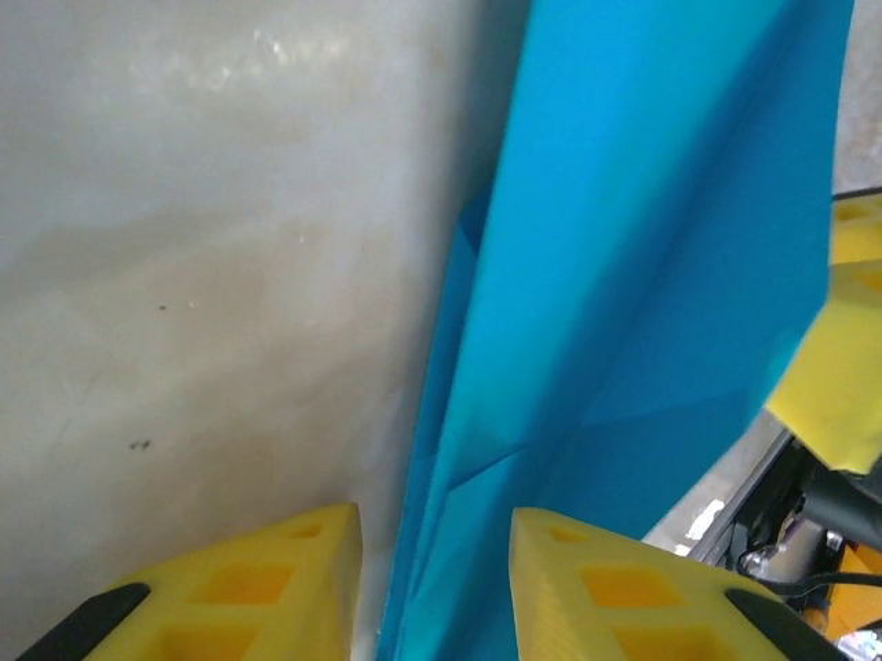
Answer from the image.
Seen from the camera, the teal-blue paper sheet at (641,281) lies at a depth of 4.4 inches.
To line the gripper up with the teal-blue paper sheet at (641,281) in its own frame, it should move 1.7 inches to the right and 1.3 inches up.
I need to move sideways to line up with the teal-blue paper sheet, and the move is 1.7 inches to the right.
